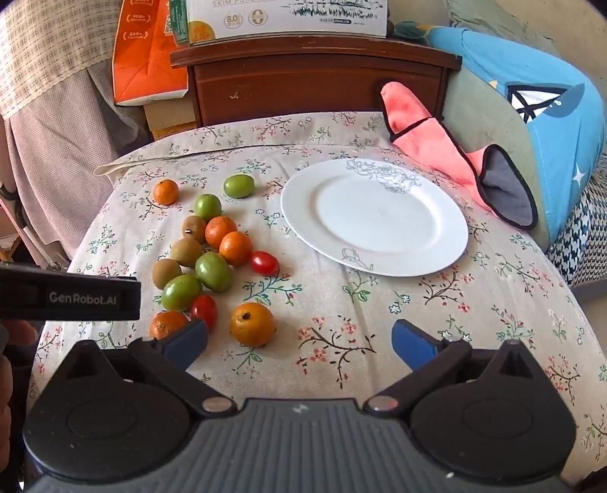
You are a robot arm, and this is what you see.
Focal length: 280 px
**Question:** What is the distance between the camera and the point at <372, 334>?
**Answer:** 203 mm

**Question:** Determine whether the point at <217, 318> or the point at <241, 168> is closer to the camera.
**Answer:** The point at <217, 318>

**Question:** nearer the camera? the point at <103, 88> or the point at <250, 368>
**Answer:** The point at <250, 368>

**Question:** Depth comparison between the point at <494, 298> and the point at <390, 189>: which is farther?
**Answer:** The point at <390, 189>

